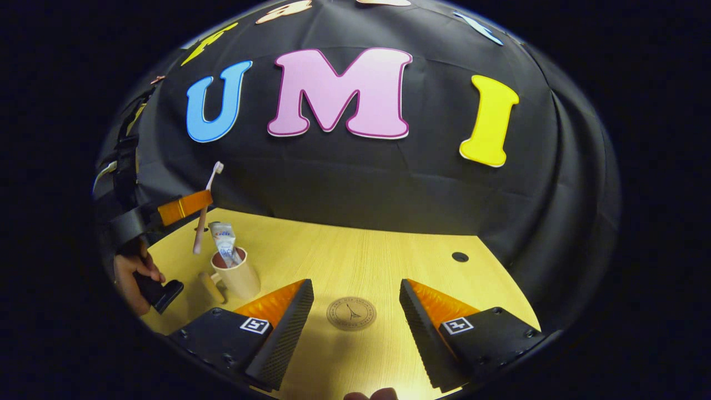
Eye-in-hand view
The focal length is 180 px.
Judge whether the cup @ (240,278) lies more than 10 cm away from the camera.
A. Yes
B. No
A. Yes
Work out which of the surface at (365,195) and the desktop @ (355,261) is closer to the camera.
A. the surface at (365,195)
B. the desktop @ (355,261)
B. the desktop @ (355,261)
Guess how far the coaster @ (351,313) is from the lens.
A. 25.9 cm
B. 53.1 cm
A. 25.9 cm
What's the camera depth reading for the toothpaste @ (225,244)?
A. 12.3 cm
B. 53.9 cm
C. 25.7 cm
C. 25.7 cm
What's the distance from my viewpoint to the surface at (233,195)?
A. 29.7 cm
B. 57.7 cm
B. 57.7 cm
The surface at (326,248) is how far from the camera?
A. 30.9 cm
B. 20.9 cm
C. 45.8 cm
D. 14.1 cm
C. 45.8 cm
